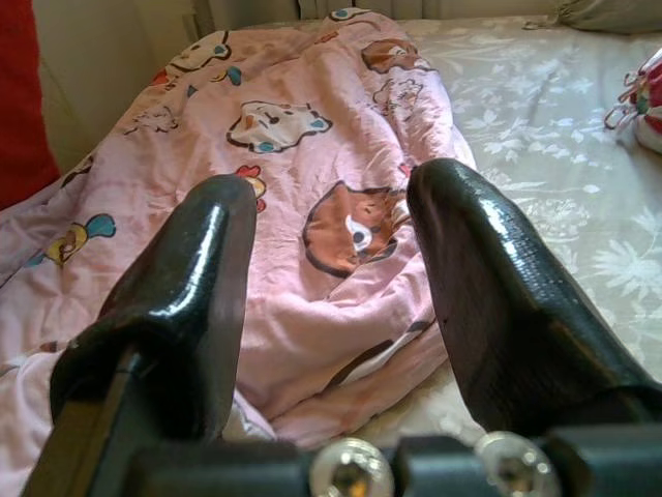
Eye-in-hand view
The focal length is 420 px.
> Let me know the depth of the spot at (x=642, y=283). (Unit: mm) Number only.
500
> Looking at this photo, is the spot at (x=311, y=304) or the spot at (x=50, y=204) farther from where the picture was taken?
spot at (x=50, y=204)
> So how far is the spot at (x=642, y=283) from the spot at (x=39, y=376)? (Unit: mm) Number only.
663
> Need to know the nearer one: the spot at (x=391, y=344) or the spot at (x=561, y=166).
spot at (x=391, y=344)
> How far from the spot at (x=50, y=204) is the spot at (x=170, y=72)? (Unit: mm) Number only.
516
